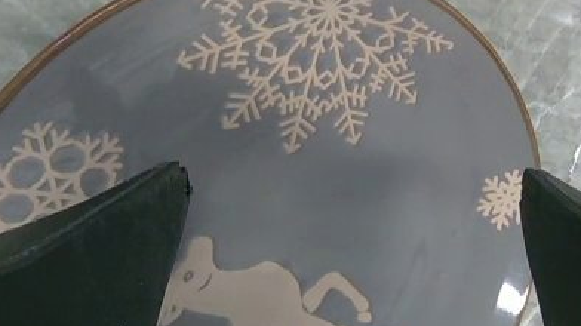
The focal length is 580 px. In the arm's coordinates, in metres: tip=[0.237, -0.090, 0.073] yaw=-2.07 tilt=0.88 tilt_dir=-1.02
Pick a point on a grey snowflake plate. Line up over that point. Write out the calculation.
Grey snowflake plate: pixel (350, 129)
Where the gripper would land: (275, 140)
Gap right in the picture ≈ 0.028 m
Gap up in the picture ≈ 0.001 m
Picture right, in the arm's axes = (cos(yaw), sin(yaw)) = (cos(-2.07), sin(-2.07)) = (-0.479, -0.878)
Picture up, in the arm's axes = (-sin(yaw), cos(yaw)) = (0.878, -0.479)
Move = gap right × picture right + gap up × picture up = 0.028 × (-0.479, -0.878) + 0.001 × (0.878, -0.479) = (-0.013, -0.025) m
Target = tip + move = (0.237, -0.090) + (-0.013, -0.025) = (0.224, -0.115) m
Distance to move = √((-0.013)² + (-0.025)²) = 0.028 m
Lined up before moving (within 0.02 m)? 0.028 ≥ 0.02, so no
